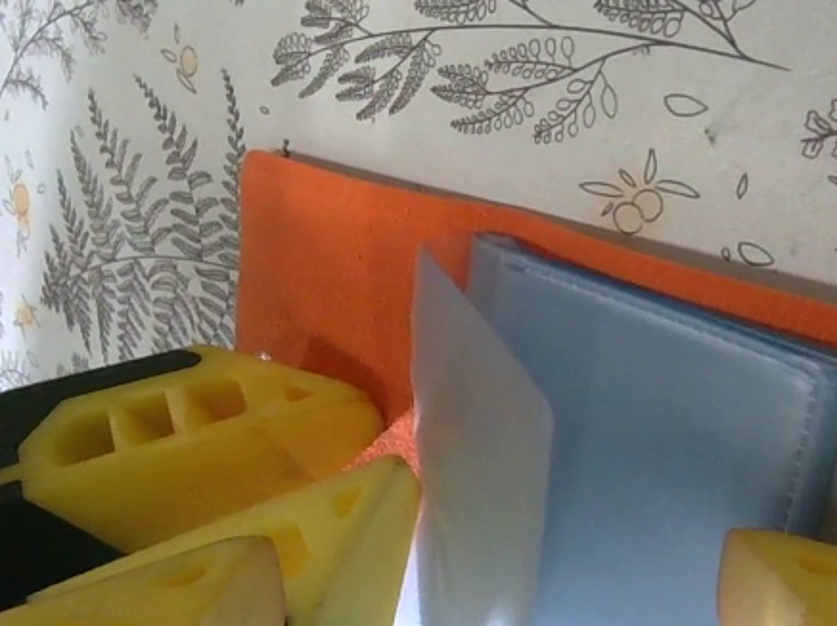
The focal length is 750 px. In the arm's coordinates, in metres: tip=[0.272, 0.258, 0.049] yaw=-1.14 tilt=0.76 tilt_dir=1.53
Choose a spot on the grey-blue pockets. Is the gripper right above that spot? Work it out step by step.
Grey-blue pockets: pixel (678, 458)
Spot straight below the gripper: (620, 495)
Error right in the picture ≈ 0.010 m
Error up in the picture ≈ 0.009 m
Picture right, in the arm's axes = (cos(yaw), sin(yaw)) = (cos(-1.14), sin(-1.14)) = (0.418, -0.909)
Picture up, in the arm's axes = (-sin(yaw), cos(yaw)) = (0.909, 0.418)
Move = error right * picture right + error up * picture up = 0.010 * (0.418, -0.909) + 0.009 * (0.909, 0.418) = (0.012, -0.005) m
Goal = tip + move = (0.272, 0.258) + (0.012, -0.005) = (0.284, 0.253) m
Distance to move = sqrt(0.012^2 + (-0.005)^2) = 0.013 m
Lined up (within 0.02 m)? 0.013 < 0.02, so yes
